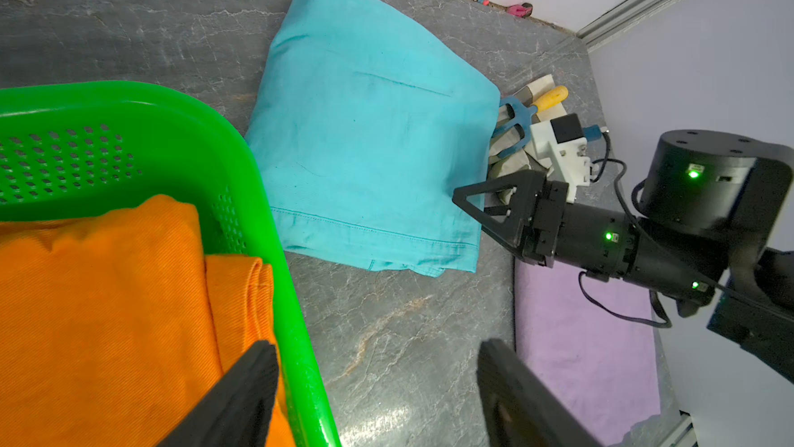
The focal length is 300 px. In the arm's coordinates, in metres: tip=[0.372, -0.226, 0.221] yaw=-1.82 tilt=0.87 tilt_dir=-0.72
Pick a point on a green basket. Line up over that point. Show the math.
Green basket: pixel (62, 150)
Going straight down, the gripper lands at: (295, 319)
Error right in the image: about -0.130 m
Error up in the image: about 0.089 m
Image right, in the arm's axes = (cos(yaw), sin(yaw)) = (cos(-1.82), sin(-1.82)) = (-0.247, -0.969)
Image up, in the arm's axes = (-sin(yaw), cos(yaw)) = (0.969, -0.247)
Move = error right * image right + error up * image up = -0.130 * (-0.247, -0.969) + 0.089 * (0.969, -0.247) = (0.118, 0.104) m
Target = tip + move = (0.372, -0.226) + (0.118, 0.104) = (0.490, -0.122) m
Distance to move = sqrt(0.118^2 + 0.104^2) = 0.157 m
Lined up before the move (within 0.02 m)? 0.157 >= 0.02, so no
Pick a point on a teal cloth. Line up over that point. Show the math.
Teal cloth: pixel (376, 111)
Going straight down, the gripper lands at: (295, 319)
Error right in the image: about 0.091 m
Error up in the image: about 0.179 m
Image right, in the arm's axes = (cos(yaw), sin(yaw)) = (cos(-1.82), sin(-1.82)) = (-0.247, -0.969)
Image up, in the arm's axes = (-sin(yaw), cos(yaw)) = (0.969, -0.247)
Move = error right * image right + error up * image up = 0.091 * (-0.247, -0.969) + 0.179 * (0.969, -0.247) = (0.151, -0.132) m
Target = tip + move = (0.372, -0.226) + (0.151, -0.132) = (0.523, -0.358) m
Distance to move = sqrt(0.151^2 + (-0.132)^2) = 0.201 m
Lined up before the move (within 0.02 m)? 0.201 >= 0.02, so no
